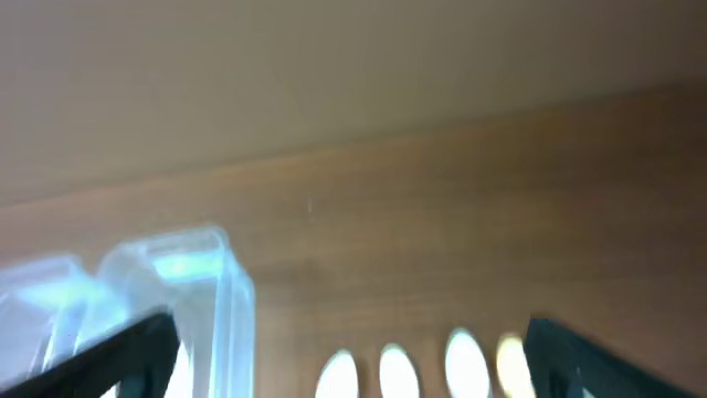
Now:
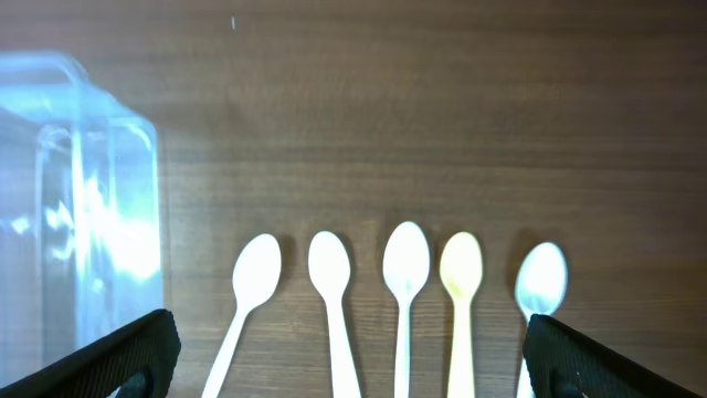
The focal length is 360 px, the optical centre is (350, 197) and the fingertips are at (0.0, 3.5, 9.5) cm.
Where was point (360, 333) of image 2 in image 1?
out of view
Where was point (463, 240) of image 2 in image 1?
[511, 347]
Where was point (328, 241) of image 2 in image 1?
[396, 359]
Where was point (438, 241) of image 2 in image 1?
[489, 350]
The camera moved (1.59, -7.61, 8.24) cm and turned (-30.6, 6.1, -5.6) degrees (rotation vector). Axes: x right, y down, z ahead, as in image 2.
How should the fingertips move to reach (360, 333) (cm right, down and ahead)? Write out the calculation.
Same point in image 1: out of view, so can't triangulate
Depth by eye ≈ 29.8 cm
Right of the camera = (x - centre x) × depth / focal length = (360 - 350) × 29.8 / 360 = 0.8 cm
Down from the camera = (y - centre y) × depth / focal length = (333 - 197) × 29.8 / 360 = 11.3 cm
From the fingertips = (right, down, depth) - fingertips = (0.8, 11.3, 29.8) - (0.0, 3.5, 9.5) = (0.8, 7.8, 20.3) cm
Would closing now pinch that exact spot? no
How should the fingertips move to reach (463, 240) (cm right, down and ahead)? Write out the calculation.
Same point in image 1: (511, 347)
Lens distortion: small
With the camera's turn undone = (511, 347) rotated by (30.6, -6.1, 5.6) degrees = (452, 156)
Parallax in y = 156 - 240 = -84 px
Pixels from centre = 156 - 197 = -41 px
Depth = (focal length × move down - pixels from centre × move ahead) / parallax = (360 × (-7.61) - (-41) × 8.24) / (-84) = (-2739.6 - (-337.84)) / (-84) = -2401.76 / (-84) = 28.6 cm
Right of the camera = (x - centre x) × depth / focal length = (463 - 350) × 28.6 / 360 = 9.0 cm
Down from the camera = (y - centre y) × depth / focal length = (240 - 197) × 28.6 / 360 = 3.4 cm
From the fingertips = (right, down, depth) - fingertips = (9.0, 3.4, 28.6) - (0.0, 3.5, 9.5) = (9.0, -0.1, 19.1) cm
Would closing now pinch that exact spot? no
